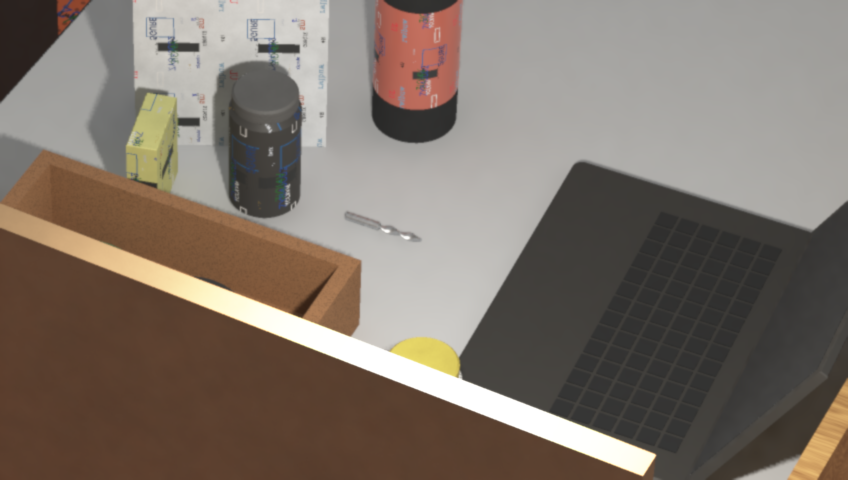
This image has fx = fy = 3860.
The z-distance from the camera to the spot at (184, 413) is 2.58m.
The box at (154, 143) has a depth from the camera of 3.27m.
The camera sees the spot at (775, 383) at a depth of 3.06m.
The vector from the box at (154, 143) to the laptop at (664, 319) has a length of 0.46m.
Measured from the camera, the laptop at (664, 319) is 3.25m away.
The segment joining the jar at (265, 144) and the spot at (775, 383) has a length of 0.50m.
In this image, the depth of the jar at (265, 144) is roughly 3.27m.
